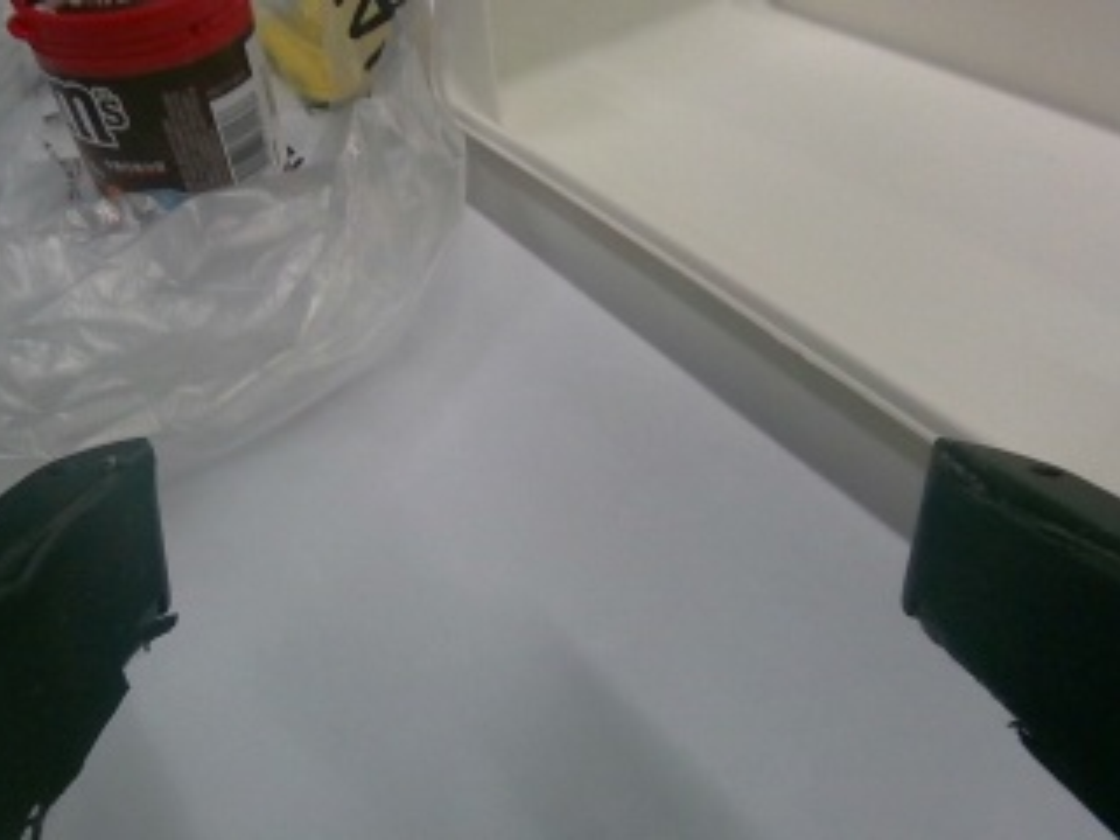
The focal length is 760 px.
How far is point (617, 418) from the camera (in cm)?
19.4
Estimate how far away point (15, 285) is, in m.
0.190
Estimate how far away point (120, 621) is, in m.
0.074
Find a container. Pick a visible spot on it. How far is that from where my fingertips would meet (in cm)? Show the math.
Where the fingertips would meet: at (528, 463), depth ≈ 11.2 cm
Container: at (152, 64), depth ≈ 20.6 cm
Ahead = object depth − fingertip depth = 20.6 − 11.2 = 9.4 cm
Right of the fingertips ≈ -9.5 cm
Down from the fingertips ≈ -10.3 cm
Total distance = √(ahead² + right² + down²) = √(9.4² + (-9.5)² + (-10.3)²) = 16.9 cm
